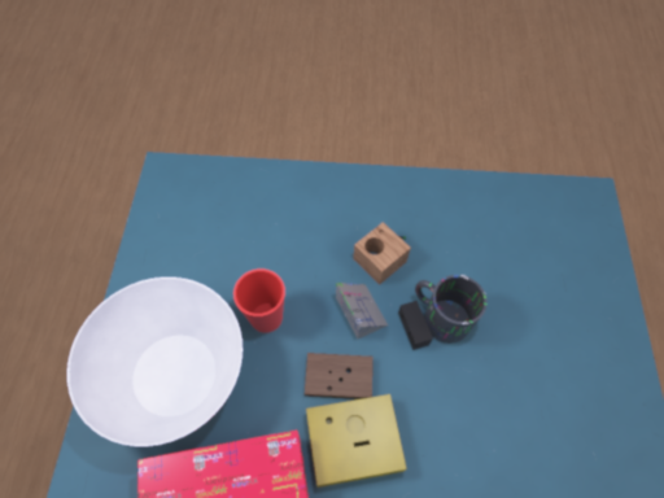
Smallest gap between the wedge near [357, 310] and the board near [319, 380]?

2.9 cm

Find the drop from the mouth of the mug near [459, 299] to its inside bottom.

8.3 cm

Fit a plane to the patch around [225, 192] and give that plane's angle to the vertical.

90°

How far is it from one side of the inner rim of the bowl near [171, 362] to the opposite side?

22.0 cm

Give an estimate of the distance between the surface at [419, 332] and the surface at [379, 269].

11.3 cm

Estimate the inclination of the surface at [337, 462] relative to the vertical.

90°

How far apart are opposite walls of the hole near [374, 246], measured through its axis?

3.1 cm

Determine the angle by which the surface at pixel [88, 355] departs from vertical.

24°

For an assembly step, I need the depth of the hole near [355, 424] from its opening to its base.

0.6 cm

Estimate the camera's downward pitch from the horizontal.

62°

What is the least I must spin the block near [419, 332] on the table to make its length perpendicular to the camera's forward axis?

72°

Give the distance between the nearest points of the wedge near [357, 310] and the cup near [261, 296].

8.2 cm

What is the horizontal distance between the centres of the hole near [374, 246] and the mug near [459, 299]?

15.4 cm

